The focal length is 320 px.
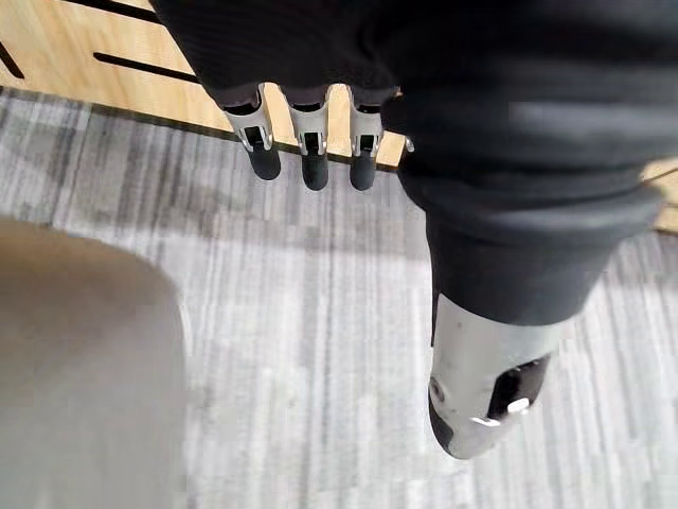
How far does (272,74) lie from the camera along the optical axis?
0.276ft

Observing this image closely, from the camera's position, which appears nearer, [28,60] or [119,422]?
[119,422]

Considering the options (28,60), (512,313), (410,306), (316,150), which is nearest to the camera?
(512,313)

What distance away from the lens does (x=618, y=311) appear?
89.3cm

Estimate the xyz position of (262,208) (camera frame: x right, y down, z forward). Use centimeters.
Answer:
(-17.4, -11.4, 65.0)

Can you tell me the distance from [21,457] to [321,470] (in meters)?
0.568

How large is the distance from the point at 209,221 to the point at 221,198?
5.2 centimetres

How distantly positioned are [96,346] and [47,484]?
0.042 metres

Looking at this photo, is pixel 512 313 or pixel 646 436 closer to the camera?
pixel 512 313

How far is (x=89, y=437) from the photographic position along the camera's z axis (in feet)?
0.345

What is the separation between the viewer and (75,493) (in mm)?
99

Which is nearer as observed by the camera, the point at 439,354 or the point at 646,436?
the point at 439,354

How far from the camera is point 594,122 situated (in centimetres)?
4.9

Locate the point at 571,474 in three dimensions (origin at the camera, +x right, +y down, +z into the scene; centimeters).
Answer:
(51.5, 48.3, 73.6)

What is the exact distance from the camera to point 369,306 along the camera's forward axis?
0.671m

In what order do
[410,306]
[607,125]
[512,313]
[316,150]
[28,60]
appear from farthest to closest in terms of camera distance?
[410,306] > [28,60] > [316,150] > [512,313] > [607,125]

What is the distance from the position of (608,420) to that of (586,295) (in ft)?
3.351

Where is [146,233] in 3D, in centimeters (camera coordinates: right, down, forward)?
(-35.6, -5.4, 56.9)

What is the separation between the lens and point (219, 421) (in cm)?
52.8

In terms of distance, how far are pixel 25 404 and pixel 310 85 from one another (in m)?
0.117

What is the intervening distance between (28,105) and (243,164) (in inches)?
14.46

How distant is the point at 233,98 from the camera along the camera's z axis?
10.9cm

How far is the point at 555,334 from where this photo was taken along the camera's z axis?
7.4 cm
